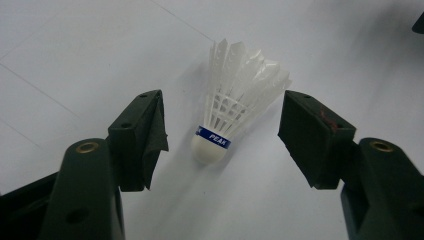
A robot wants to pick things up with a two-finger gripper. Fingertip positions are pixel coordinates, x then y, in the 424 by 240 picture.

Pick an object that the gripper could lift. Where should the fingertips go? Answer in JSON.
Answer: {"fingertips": [[194, 62], [292, 102]]}

